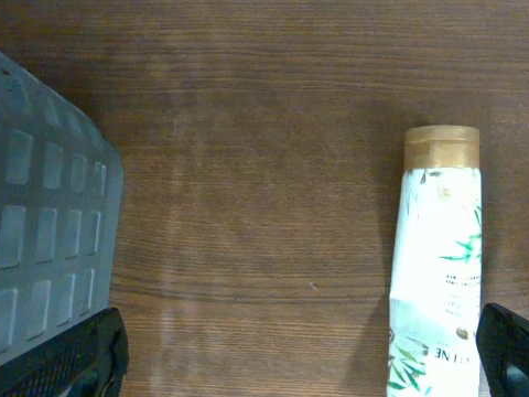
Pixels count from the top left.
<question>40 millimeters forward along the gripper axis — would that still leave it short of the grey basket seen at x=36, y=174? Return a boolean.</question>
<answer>True</answer>
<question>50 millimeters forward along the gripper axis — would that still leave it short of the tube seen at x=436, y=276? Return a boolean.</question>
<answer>True</answer>
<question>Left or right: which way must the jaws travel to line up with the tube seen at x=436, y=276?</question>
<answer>Easy: right.</answer>
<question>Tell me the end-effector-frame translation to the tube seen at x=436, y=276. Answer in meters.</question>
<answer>It's 0.09 meters right, 0.08 meters down and 0.12 meters forward.</answer>
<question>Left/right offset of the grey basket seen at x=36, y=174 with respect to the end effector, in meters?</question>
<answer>Estimate: 0.13 meters left.</answer>
